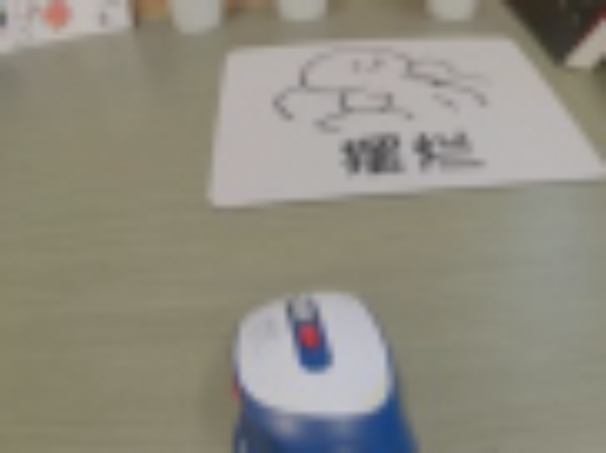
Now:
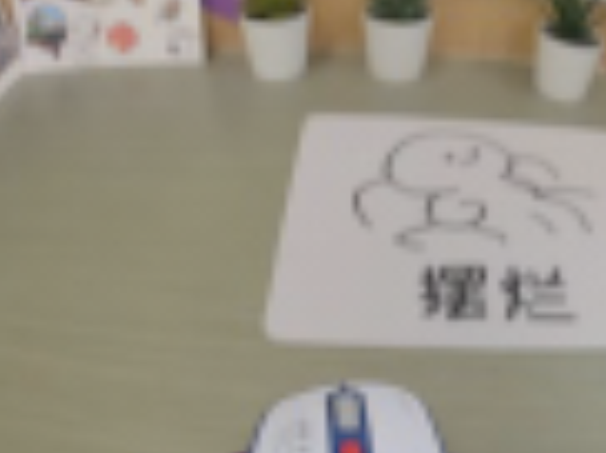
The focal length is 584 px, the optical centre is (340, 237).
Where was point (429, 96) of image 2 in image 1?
[334, 27]
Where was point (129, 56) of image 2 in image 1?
[64, 30]
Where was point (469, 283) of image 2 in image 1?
[384, 148]
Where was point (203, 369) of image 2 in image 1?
[158, 239]
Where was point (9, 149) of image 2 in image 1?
out of view
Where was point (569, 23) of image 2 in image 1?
out of view
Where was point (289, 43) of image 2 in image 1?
out of view
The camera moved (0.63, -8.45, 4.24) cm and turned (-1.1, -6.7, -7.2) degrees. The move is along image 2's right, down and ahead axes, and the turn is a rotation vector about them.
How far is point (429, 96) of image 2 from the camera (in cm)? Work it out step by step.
In image 1: (334, 27)
Lens distortion: too large to triangulate
Depth ≈ 46.9 cm
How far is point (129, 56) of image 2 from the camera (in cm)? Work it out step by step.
In image 1: (64, 30)
Lens distortion: too large to triangulate
Depth ≈ 52.2 cm
